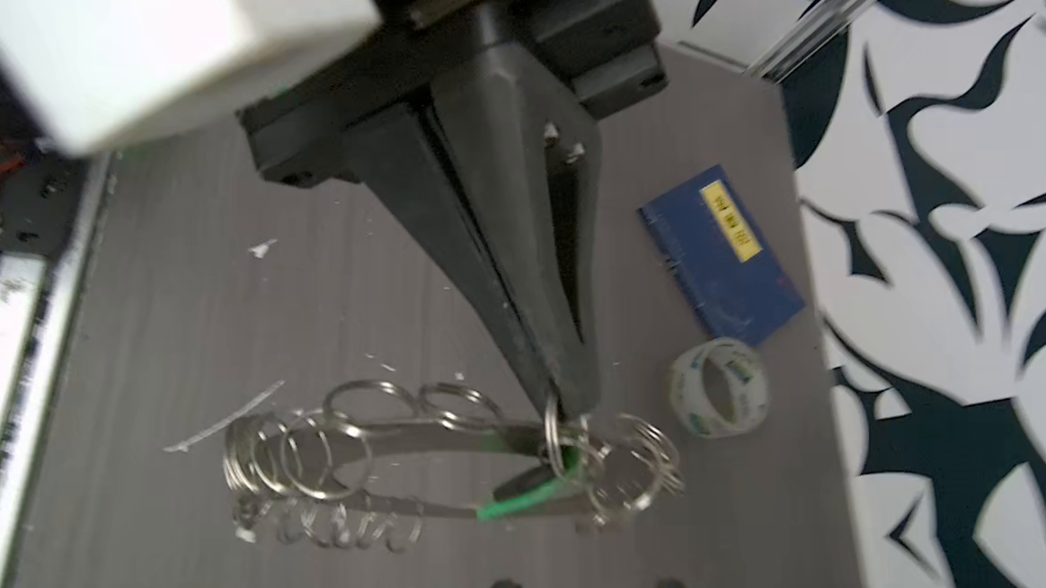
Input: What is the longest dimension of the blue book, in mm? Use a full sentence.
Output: In real life, the blue book is about 185 millimeters long.
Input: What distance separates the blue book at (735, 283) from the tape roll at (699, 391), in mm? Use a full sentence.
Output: The estimated distance from the tape roll at (699, 391) to the blue book at (735, 283) is 150 millimeters.
